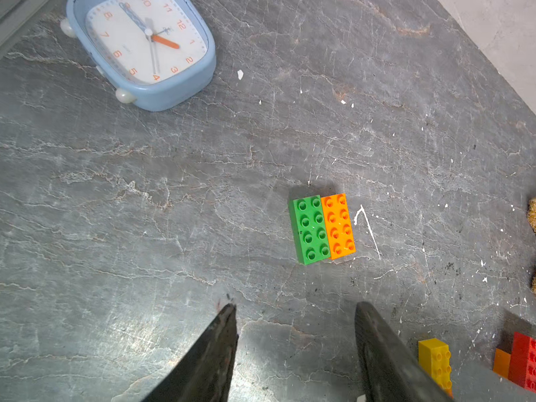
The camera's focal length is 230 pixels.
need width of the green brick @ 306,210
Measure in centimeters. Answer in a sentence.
The span of the green brick @ 306,210 from edge to edge is 3.4 centimeters.
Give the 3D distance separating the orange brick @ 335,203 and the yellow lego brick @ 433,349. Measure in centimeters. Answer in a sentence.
A string stretched from the orange brick @ 335,203 to the yellow lego brick @ 433,349 would measure 21.4 centimeters.
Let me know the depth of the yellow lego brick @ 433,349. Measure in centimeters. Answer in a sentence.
In this image, the depth of the yellow lego brick @ 433,349 is roughly 27.8 centimeters.
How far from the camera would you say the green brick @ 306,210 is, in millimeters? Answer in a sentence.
Measured from the camera, the green brick @ 306,210 is 236 millimeters away.
